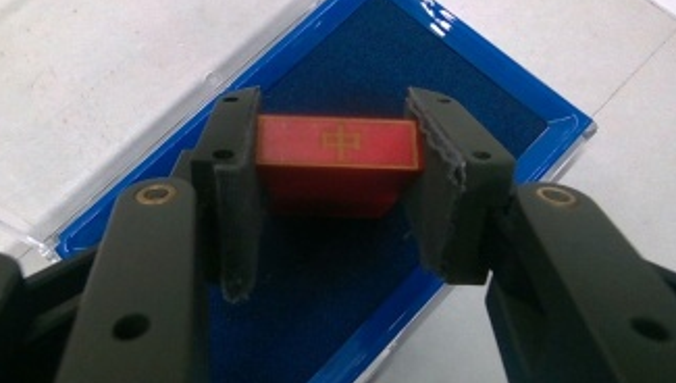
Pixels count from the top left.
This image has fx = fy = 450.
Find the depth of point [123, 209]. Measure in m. 0.071 meters.
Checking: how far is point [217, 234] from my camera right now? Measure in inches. Close to 3.2 inches.
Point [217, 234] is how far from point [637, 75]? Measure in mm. Close to 145 millimeters.
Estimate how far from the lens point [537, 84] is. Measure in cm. Its depth is about 13.3 centimeters.
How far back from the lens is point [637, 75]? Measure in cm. About 15.2 centimeters from the camera.
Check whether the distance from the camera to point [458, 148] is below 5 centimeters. No.
